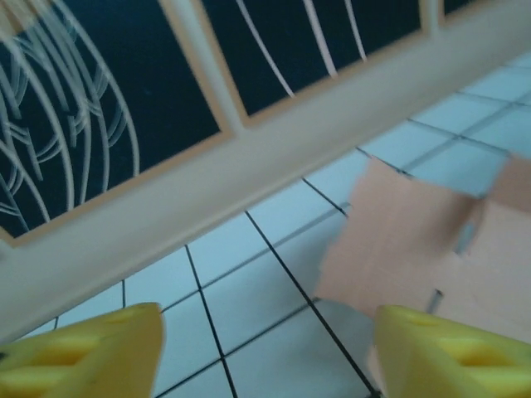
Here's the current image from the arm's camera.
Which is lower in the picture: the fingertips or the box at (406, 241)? The fingertips.
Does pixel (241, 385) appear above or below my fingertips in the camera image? Below.
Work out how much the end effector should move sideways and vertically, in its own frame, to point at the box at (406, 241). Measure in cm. Right: 9.1 cm / down: 4.6 cm.
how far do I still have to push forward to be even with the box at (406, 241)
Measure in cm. 11.1 cm.
